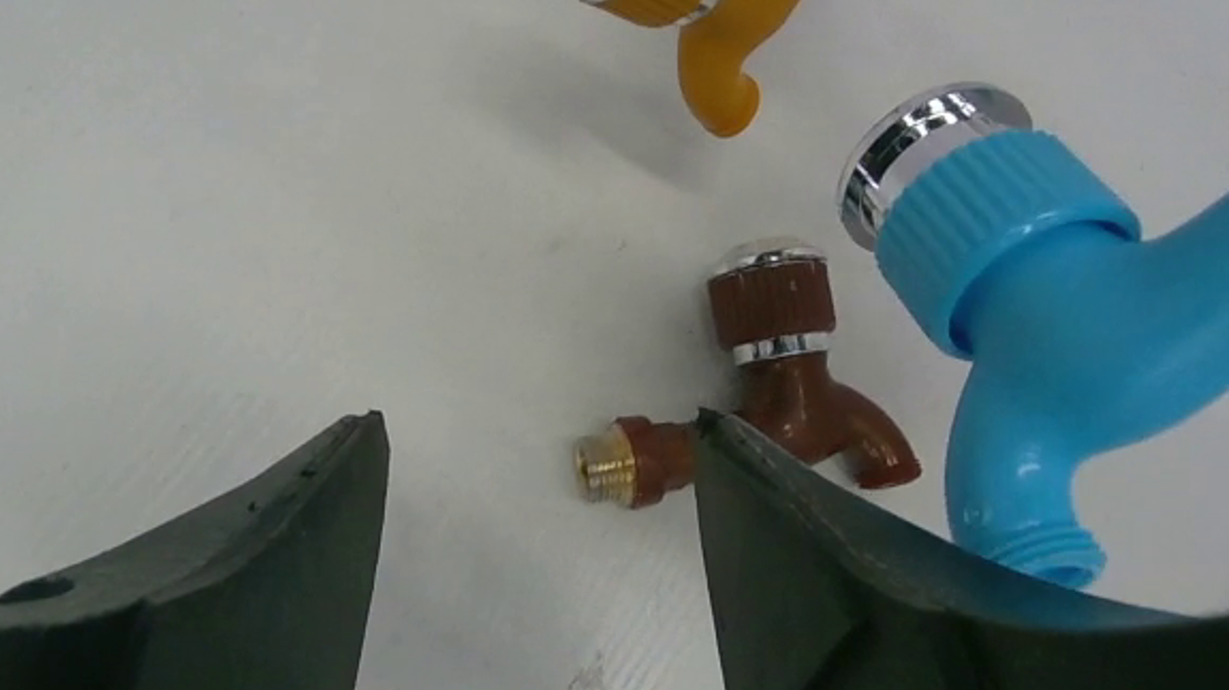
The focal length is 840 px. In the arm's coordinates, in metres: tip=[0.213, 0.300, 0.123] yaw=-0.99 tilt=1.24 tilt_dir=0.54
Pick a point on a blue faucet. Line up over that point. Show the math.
Blue faucet: at (1089, 325)
Where the gripper would land: (502, 518)
Offset right in the picture: about 0.100 m
Offset up in the picture: about 0.019 m
Picture right, in the arm's axes = (cos(yaw), sin(yaw)) = (cos(-0.99), sin(-0.99)) = (0.549, -0.836)
Picture up, in the arm's axes = (-sin(yaw), cos(yaw)) = (0.836, 0.549)
Move = offset right * picture right + offset up * picture up = 0.100 * (0.549, -0.836) + 0.019 * (0.836, 0.549) = (0.071, -0.073) m
New position = tip + move = (0.213, 0.300) + (0.071, -0.073) = (0.284, 0.227) m
Length of the move = sqrt(0.071^2 + (-0.073)^2) = 0.102 m
Already lined up (within 0.02 m)? 0.102 >= 0.02, so no
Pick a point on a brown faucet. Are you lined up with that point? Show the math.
Brown faucet: at (770, 291)
Where the gripper would land: (502, 518)
Offset right in the picture: about 0.078 m
Offset up in the picture: about 0.064 m
Picture right, in the arm's axes = (cos(yaw), sin(yaw)) = (cos(-0.99), sin(-0.99)) = (0.549, -0.836)
Picture up, in the arm's axes = (-sin(yaw), cos(yaw)) = (0.836, 0.549)
Move = offset right * picture right + offset up * picture up = 0.078 * (0.549, -0.836) + 0.064 * (0.836, 0.549) = (0.096, -0.030) m
New position = tip + move = (0.213, 0.300) + (0.096, -0.030) = (0.309, 0.270) m
Length of the move = sqrt(0.096^2 + (-0.030)^2) = 0.101 m
Lined up (within 0.02 m)? 0.101 >= 0.02, so no
